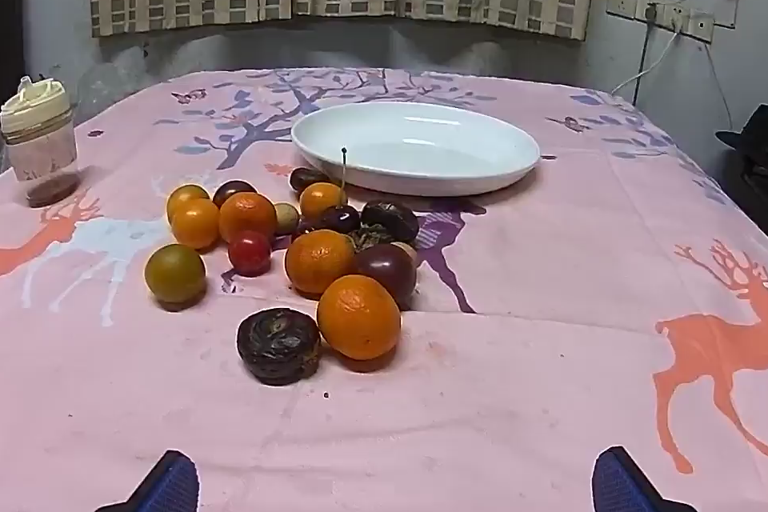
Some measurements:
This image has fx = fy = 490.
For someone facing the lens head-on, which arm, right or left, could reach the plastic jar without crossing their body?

right

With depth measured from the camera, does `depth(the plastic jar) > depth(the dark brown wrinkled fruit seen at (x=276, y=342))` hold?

yes

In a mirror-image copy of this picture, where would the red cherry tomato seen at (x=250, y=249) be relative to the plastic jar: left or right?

left

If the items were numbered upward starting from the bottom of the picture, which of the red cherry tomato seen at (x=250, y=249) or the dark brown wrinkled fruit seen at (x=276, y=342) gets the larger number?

the red cherry tomato

